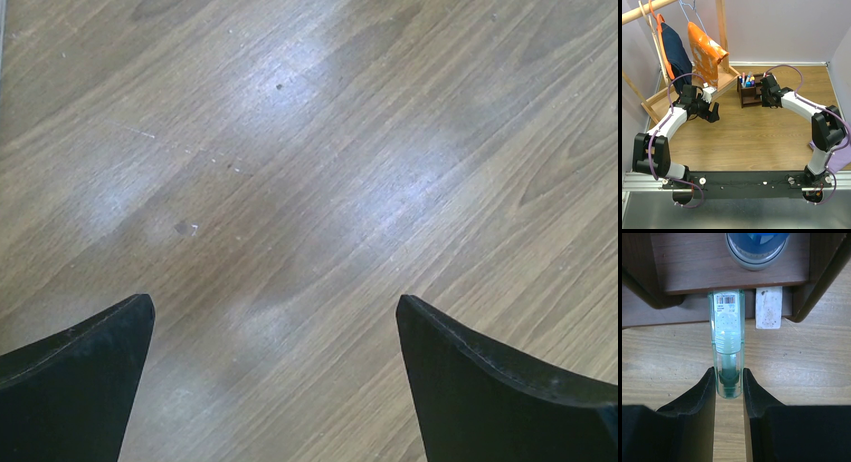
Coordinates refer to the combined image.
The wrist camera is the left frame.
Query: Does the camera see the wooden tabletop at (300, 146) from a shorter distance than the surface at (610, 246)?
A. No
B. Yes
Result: B. Yes
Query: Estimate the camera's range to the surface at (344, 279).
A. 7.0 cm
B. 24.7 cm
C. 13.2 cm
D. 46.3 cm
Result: B. 24.7 cm
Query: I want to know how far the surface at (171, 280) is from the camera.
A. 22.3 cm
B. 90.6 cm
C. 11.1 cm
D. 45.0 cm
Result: A. 22.3 cm
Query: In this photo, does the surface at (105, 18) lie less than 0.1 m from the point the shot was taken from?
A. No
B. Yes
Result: A. No
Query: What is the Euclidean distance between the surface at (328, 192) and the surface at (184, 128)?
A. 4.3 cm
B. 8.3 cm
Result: B. 8.3 cm
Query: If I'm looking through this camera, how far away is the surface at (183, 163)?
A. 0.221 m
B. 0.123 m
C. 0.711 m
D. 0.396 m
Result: A. 0.221 m
